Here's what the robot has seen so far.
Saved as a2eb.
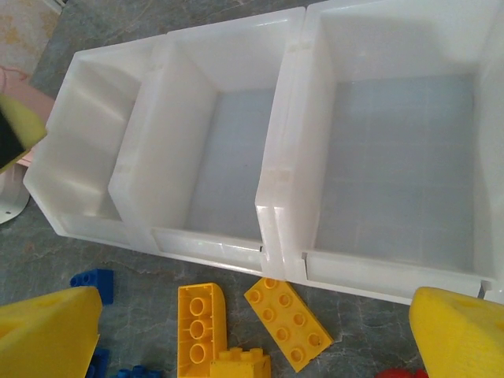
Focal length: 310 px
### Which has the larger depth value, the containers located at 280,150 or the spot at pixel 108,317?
the spot at pixel 108,317

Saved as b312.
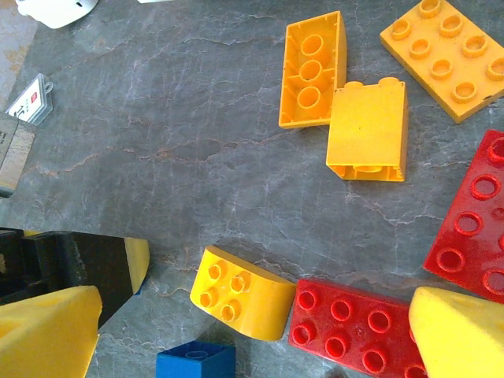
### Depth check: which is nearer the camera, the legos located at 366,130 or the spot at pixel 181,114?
the legos located at 366,130

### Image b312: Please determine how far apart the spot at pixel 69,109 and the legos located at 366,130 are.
0.322 m

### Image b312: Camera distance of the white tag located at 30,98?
0.360 m

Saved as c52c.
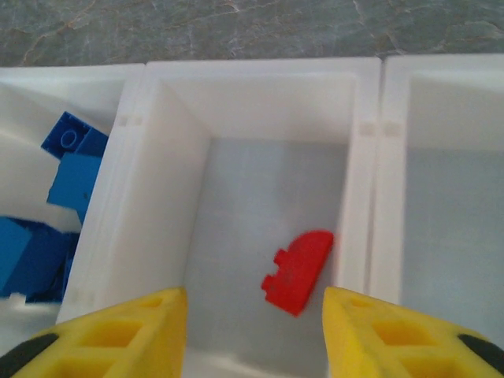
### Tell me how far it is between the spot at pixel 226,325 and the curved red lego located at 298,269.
0.068 m

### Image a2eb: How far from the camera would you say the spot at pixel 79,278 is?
0.290 m

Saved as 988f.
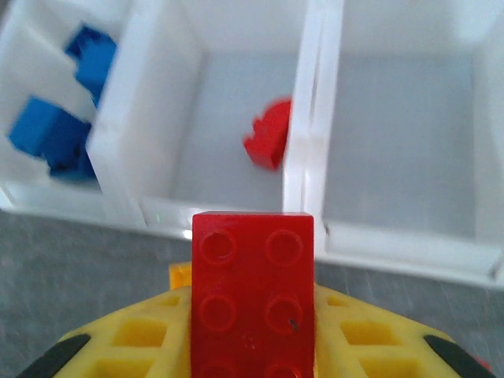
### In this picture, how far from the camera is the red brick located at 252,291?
0.076 m

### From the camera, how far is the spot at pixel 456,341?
0.188 m

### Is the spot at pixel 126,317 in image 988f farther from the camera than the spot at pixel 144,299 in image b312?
nope

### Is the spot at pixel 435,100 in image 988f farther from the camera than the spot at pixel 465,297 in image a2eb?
yep

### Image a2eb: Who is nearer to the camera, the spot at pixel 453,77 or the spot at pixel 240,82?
the spot at pixel 453,77

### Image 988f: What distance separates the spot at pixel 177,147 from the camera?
0.252 m

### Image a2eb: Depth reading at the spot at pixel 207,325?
0.228 m

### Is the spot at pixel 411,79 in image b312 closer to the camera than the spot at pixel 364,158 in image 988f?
yep

